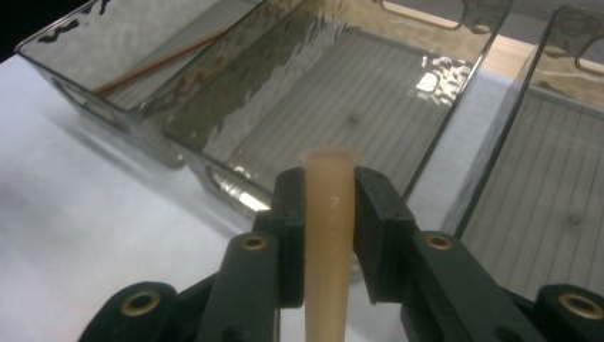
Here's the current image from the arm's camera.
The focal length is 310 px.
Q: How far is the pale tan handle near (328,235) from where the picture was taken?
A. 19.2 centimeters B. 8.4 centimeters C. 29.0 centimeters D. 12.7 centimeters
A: B.
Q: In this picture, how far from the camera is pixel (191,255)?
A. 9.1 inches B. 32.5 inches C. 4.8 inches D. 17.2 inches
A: A.
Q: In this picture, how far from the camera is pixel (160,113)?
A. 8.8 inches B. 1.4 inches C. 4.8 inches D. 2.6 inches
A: A.
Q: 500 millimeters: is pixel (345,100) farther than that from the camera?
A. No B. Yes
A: A.
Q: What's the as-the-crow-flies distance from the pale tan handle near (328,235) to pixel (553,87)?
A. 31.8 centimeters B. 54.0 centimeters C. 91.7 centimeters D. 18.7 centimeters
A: A.
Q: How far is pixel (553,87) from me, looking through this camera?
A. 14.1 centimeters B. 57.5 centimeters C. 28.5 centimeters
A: C.
